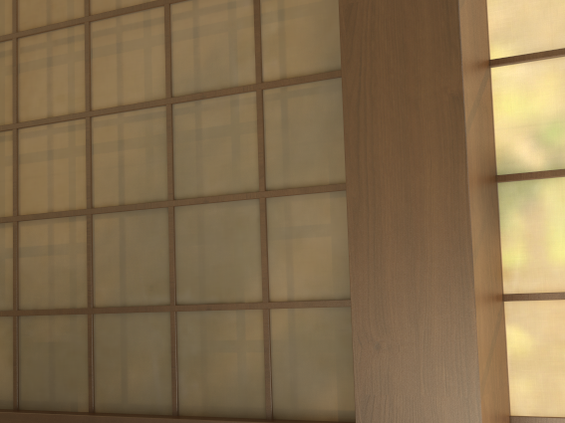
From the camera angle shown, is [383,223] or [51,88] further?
[51,88]

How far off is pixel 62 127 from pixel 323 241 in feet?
2.70

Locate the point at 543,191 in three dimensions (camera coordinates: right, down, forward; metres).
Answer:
(0.54, -0.04, 1.80)

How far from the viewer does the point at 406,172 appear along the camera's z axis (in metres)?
1.74

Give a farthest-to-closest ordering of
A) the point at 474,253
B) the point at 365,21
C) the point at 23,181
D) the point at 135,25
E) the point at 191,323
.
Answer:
the point at 23,181, the point at 135,25, the point at 191,323, the point at 365,21, the point at 474,253

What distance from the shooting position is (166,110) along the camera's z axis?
215 cm

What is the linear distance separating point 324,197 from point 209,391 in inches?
20.8

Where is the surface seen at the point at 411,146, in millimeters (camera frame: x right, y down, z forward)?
(255, -128, 1739)

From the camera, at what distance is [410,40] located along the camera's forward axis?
5.75ft

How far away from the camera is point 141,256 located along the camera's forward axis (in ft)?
7.11

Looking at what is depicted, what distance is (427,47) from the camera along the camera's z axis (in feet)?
5.69

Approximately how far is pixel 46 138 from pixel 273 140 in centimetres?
69

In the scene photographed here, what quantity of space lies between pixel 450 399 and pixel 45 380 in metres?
1.12

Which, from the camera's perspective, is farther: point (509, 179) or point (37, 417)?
point (37, 417)

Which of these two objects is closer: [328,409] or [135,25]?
[328,409]

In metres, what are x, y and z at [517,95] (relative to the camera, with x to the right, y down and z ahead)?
(0.50, -0.25, 1.84)

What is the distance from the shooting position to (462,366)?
1658mm

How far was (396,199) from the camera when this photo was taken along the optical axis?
1.75 meters

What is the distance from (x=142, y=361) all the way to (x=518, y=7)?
1190 millimetres

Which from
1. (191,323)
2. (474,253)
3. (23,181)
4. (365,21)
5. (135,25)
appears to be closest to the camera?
(474,253)

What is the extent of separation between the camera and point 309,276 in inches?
76.3

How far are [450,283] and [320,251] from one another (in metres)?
0.35

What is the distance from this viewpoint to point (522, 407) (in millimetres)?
1797
